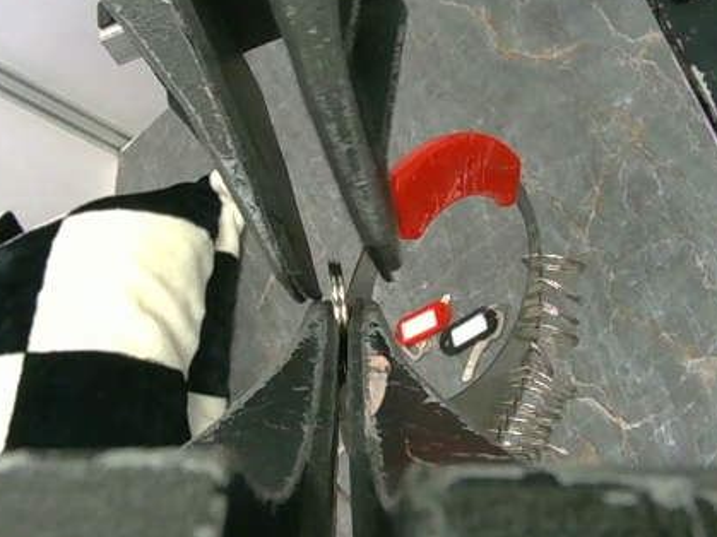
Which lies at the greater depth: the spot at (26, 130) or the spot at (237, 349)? spot at (26, 130)
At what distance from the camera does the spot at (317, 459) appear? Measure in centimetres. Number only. 7.9
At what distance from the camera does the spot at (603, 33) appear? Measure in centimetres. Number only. 52.7
